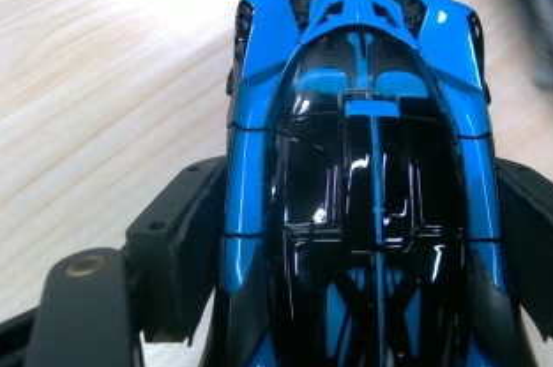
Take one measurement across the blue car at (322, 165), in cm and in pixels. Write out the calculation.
Real span ≈ 5.7 cm
Edge pixels: (228, 165), (493, 165)
Span in the image = 493 − 228 = 265 px
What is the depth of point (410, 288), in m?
0.072
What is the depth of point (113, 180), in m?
0.139
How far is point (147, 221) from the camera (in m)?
0.065
